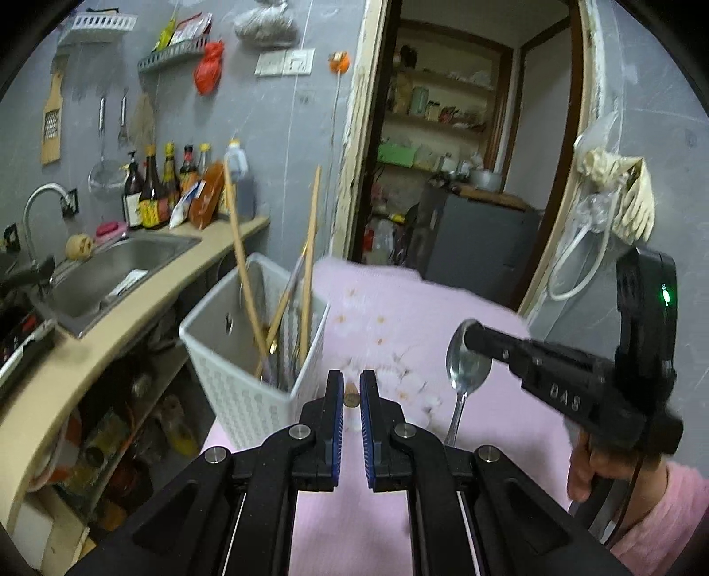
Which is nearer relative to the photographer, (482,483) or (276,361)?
(482,483)

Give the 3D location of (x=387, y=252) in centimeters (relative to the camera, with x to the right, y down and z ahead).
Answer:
(23.5, -36.5, 171.3)

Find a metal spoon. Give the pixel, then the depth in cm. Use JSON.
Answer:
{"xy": [465, 367], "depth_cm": 19.7}

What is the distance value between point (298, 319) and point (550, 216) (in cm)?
92.1

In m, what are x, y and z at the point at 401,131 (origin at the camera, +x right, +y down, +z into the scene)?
(0.369, -1.292, 1.654)

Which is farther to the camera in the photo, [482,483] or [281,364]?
[281,364]

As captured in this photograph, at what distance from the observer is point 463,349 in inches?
7.85

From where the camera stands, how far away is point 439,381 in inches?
14.19

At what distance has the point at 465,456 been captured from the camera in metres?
0.069

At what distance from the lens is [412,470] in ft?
0.214

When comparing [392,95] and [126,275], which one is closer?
[126,275]

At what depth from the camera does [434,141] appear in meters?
1.654

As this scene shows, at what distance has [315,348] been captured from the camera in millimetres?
203

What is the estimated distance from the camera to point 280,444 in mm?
71

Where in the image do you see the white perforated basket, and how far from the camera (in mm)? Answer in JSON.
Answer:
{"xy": [247, 354], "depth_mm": 249}

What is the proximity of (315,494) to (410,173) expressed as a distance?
2047 mm

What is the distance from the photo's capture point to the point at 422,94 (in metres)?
1.424

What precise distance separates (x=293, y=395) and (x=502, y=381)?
35.3cm

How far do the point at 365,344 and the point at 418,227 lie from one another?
47.66 inches
